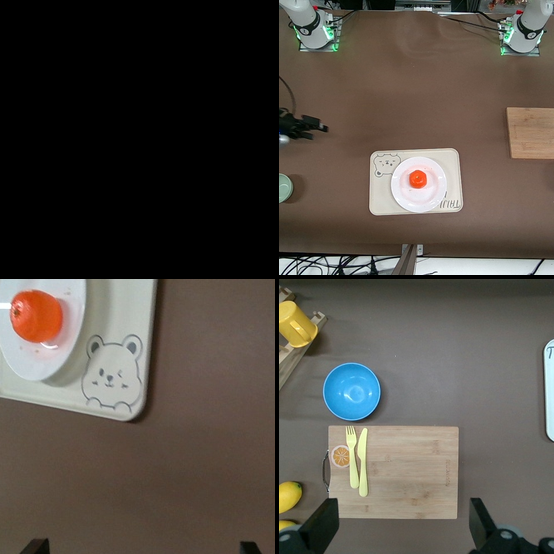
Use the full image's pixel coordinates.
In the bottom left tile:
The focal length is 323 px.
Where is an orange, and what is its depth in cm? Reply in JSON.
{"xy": [38, 315], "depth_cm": 44.1}
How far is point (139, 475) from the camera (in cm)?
42.2
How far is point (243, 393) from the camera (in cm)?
33.5
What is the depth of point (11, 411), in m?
0.593
